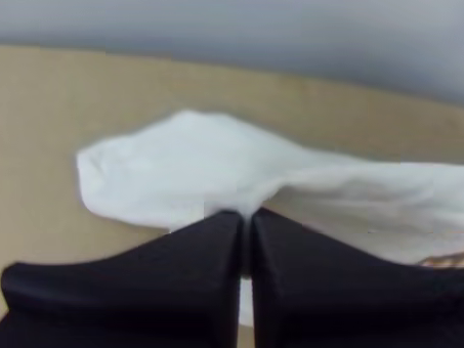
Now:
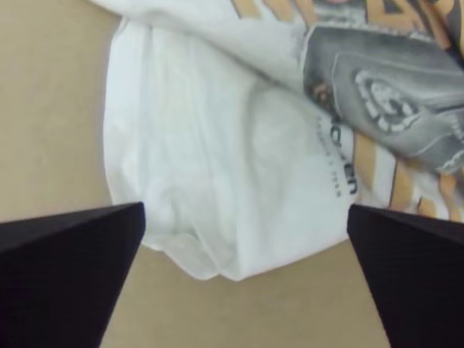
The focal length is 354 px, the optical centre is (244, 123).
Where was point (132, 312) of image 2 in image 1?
out of view
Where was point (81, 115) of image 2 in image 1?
hidden
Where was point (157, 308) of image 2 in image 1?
out of view
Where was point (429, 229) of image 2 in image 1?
on the gripper
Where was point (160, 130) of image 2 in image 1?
hidden
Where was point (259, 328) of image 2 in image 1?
out of view
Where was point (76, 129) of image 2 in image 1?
hidden
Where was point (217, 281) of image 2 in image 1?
out of view
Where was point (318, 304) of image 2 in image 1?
out of view
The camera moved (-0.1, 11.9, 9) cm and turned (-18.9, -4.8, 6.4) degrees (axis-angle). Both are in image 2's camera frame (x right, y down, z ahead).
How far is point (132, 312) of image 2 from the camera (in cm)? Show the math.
Match in image 1: out of view, so can't triangulate
Depth ≈ 24.2 cm
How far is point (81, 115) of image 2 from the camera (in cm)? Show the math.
Match in image 1: hidden, so can't triangulate
Depth ≈ 25.7 cm
